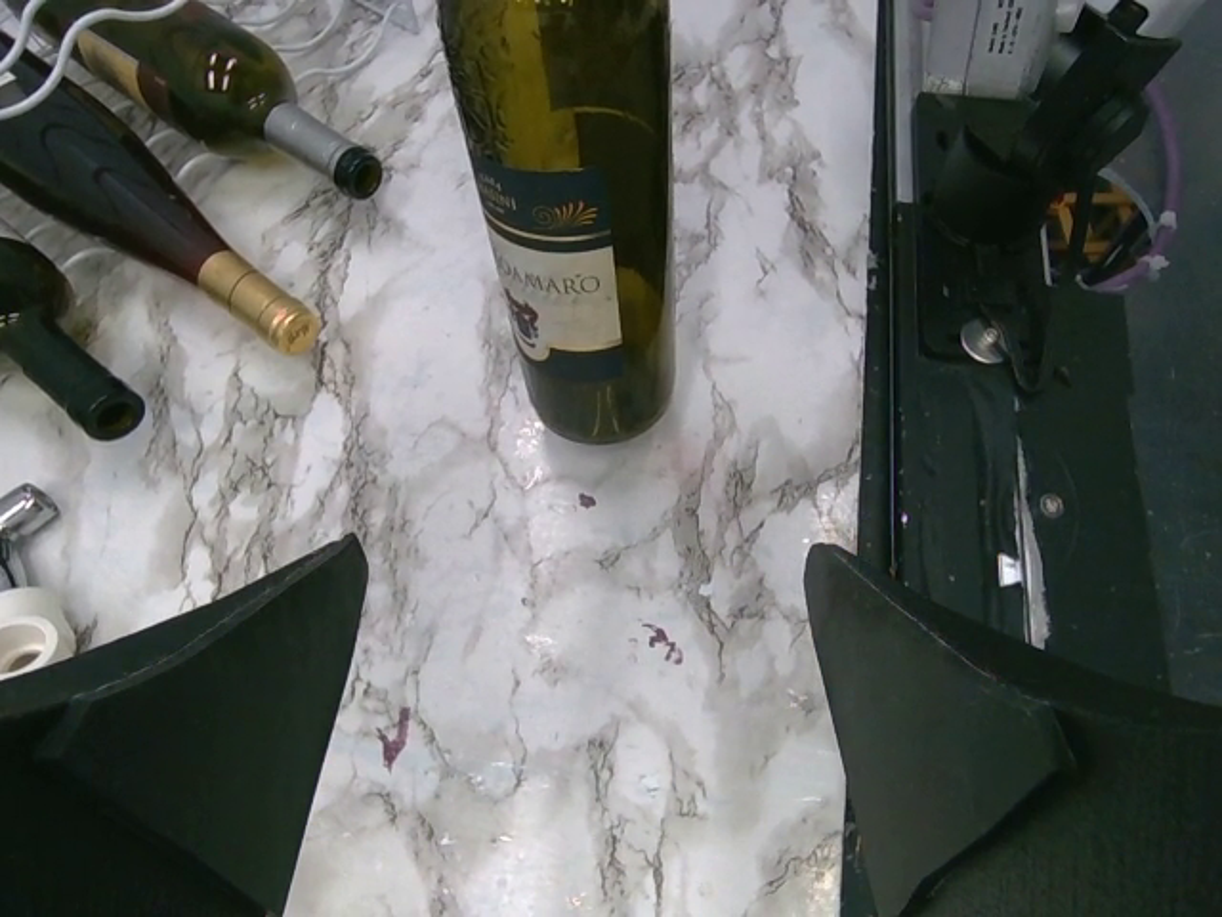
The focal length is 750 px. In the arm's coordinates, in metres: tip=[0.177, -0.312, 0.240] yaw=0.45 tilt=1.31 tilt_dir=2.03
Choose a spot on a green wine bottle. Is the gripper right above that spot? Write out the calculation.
Green wine bottle: at (188, 65)
Where the gripper would land: (629, 710)
Offset right in the picture ≈ -0.246 m
Offset up in the picture ≈ 0.344 m
Picture right, in the arm's axes = (cos(yaw), sin(yaw)) = (cos(0.45), sin(0.45)) = (0.900, 0.435)
Picture up, in the arm's axes = (-sin(yaw), cos(yaw)) = (-0.435, 0.900)
Move = offset right × picture right + offset up × picture up = -0.246 × (0.900, 0.435) + 0.344 × (-0.435, 0.900) = (-0.371, 0.203) m
Target = tip + move = (0.177, -0.312) + (-0.371, 0.203) = (-0.194, -0.109) m
Length of the move = √((-0.371)² + 0.203²) = 0.423 m
Lined up (within 0.02 m)? 0.423 ≥ 0.02, so no
